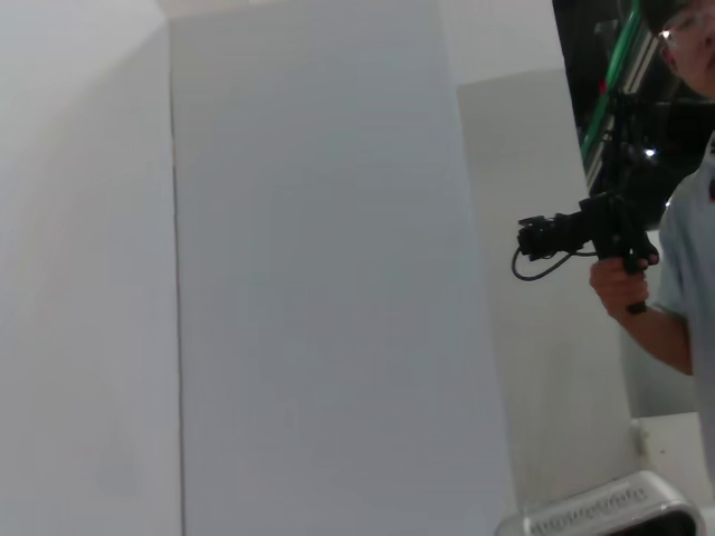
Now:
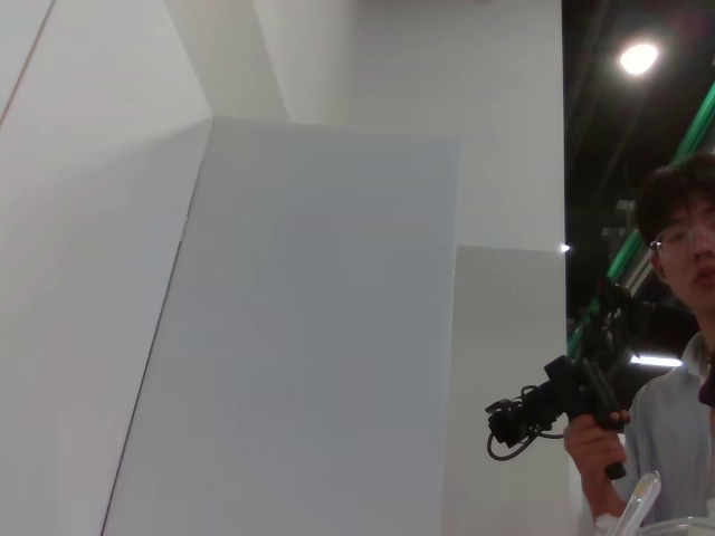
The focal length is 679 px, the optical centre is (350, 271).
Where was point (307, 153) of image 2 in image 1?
[278, 35]
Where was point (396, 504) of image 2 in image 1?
[454, 369]
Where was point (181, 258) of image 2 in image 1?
[180, 182]
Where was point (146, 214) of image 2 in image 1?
[132, 148]
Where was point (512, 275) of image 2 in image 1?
[514, 103]
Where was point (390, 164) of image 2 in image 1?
[368, 25]
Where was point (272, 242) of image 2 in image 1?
[267, 142]
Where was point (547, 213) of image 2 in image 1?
[539, 28]
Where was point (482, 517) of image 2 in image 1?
[530, 346]
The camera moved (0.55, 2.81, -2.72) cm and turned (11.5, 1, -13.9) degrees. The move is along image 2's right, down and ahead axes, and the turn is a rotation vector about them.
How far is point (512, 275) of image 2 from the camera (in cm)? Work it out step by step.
Match in image 1: (514, 103)
Lens distortion: small
Without the rotation = (514, 103) rotated by (-11.5, -1, 13.9) degrees = (516, 283)
Shift in y = 283 - 275 = 8 px, too small to triangulate
Depth by eye: about 201.2 cm
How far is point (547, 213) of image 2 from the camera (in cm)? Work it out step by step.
Match in image 1: (539, 28)
Lens distortion: small
Without the rotation = (539, 28) rotated by (-11.5, -1, 13.9) degrees = (553, 220)
Shift in y = 220 - 213 = 7 px, too small to triangulate
Depth by eye: about 211.0 cm
